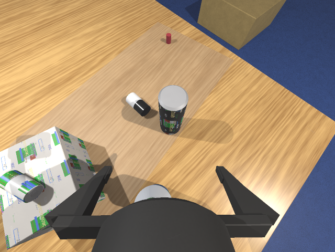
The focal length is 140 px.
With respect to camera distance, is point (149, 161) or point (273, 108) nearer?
point (149, 161)

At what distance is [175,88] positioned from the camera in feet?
0.793

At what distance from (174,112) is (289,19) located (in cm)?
225.7

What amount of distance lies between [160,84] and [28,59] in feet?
1.418

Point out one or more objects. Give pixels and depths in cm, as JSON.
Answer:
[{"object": "battery", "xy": [21, 186], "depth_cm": 19.2}, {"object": "box", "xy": [48, 168], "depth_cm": 22.5}, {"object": "can", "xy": [172, 108], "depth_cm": 22.8}, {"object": "cap", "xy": [169, 38], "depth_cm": 45.5}]

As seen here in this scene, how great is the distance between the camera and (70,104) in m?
0.378

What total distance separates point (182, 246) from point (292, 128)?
1.496ft

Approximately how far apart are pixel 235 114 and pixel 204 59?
0.209 meters

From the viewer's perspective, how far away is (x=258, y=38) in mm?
1433

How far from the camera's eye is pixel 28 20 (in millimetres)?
506

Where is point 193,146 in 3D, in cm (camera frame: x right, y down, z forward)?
(6.3, 5.0, 34.1)

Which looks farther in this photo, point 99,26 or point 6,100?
point 99,26

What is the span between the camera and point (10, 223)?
19.7 centimetres

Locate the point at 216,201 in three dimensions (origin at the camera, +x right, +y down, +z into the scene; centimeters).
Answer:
(10.5, 16.2, 29.6)

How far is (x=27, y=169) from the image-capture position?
0.224 metres

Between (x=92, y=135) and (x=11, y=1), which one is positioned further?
(x=11, y=1)

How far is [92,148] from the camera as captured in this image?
0.334m

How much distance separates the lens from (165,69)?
0.431 meters
